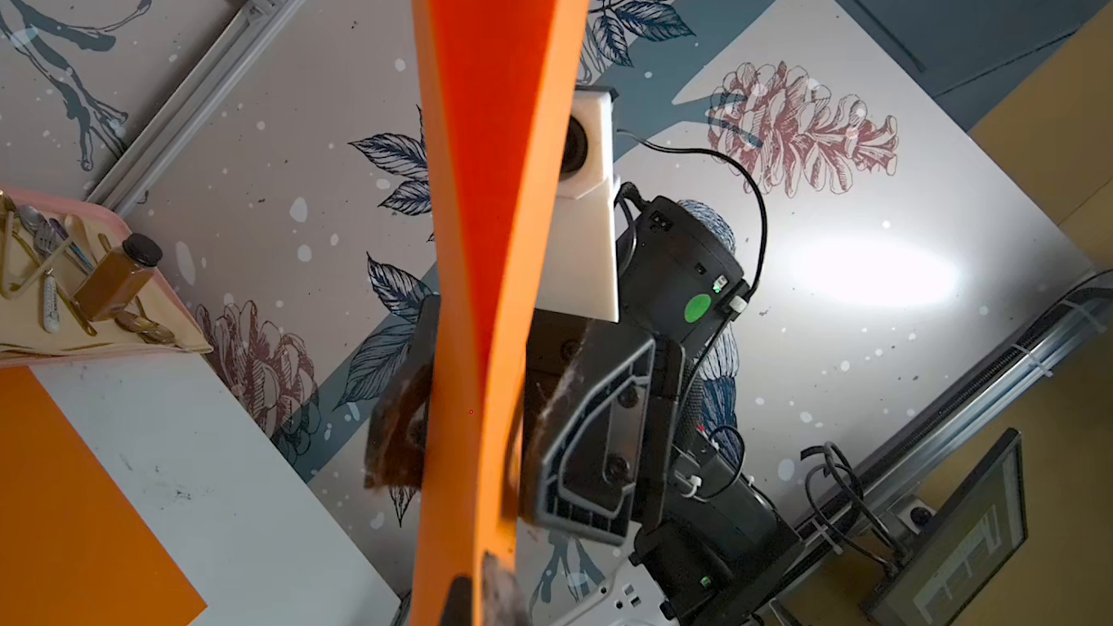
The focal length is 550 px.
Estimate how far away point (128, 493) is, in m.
0.556
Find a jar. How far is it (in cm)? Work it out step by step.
Position in the image: (123, 271)
Endpoints: (86, 316), (151, 238)
Size in the image = sqrt((151 - 86)^2 + (316 - 238)^2) = 102 px
Physical size ≈ 11.8 cm
Distance from the camera = focal length * physical size / size in the image = 550 * 11.8 / 102 = 63.6 cm
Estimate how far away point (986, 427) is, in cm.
71.3
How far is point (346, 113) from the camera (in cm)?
81.9
